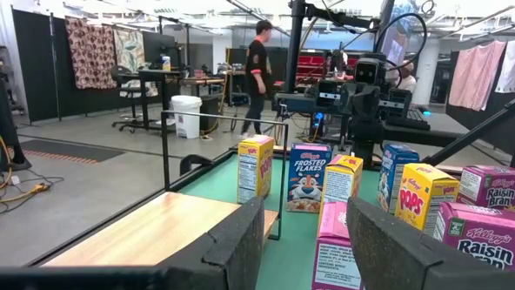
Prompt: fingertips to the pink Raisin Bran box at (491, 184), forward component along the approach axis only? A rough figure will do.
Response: 28 centimeters

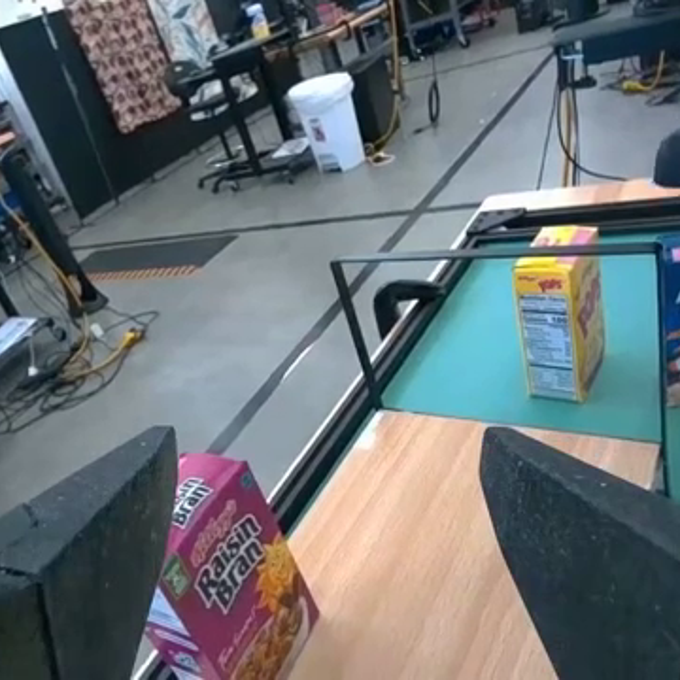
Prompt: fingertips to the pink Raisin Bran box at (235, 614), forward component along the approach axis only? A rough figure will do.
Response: 13 centimeters

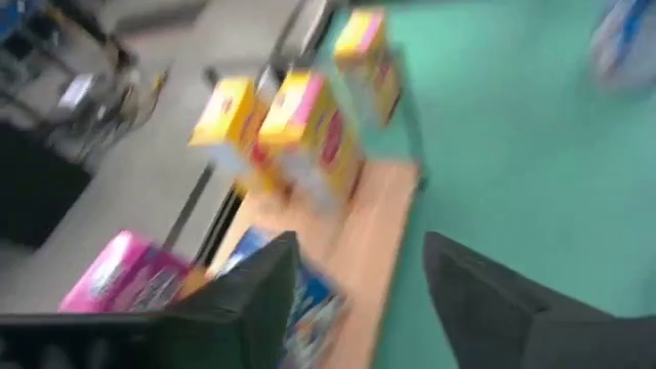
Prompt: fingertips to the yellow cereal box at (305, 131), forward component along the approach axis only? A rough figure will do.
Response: 15 centimeters

